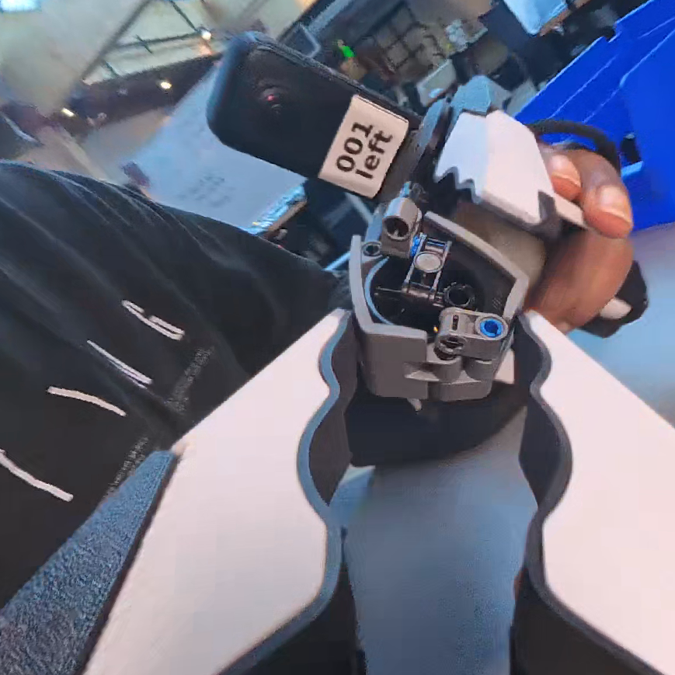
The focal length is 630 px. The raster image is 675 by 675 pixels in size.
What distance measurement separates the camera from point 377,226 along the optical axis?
217mm

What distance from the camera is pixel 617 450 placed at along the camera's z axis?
86mm

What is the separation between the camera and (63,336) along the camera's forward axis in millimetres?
320

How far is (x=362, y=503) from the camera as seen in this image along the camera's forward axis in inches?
15.79

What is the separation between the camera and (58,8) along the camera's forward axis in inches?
221.01

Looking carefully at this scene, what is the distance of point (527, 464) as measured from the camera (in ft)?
0.360

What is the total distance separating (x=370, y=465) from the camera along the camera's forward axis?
0.438 m
